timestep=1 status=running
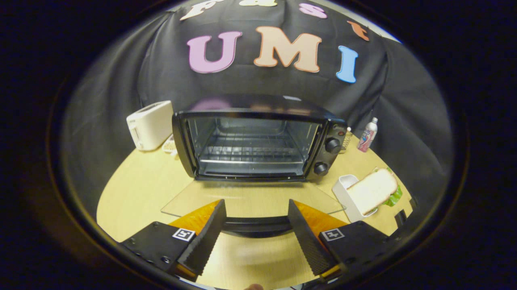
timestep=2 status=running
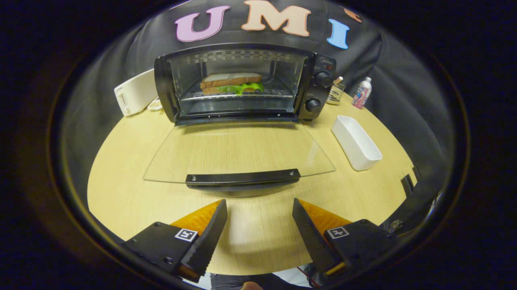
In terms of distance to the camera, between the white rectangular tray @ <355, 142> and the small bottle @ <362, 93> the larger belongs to the small bottle.
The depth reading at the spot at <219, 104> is 0.25 m.
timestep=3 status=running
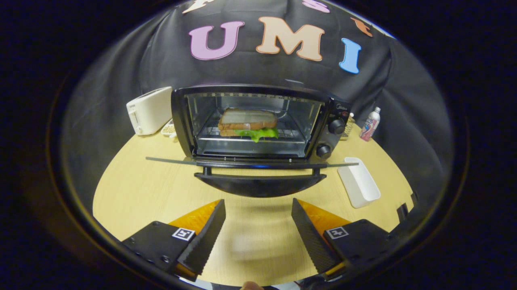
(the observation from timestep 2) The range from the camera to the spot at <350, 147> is 0.23 m.
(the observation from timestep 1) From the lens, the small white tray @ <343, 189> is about 0.26 m away.
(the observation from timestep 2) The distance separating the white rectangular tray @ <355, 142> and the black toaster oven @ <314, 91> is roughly 0.14 m.
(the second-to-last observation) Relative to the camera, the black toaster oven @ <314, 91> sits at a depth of 0.23 m.
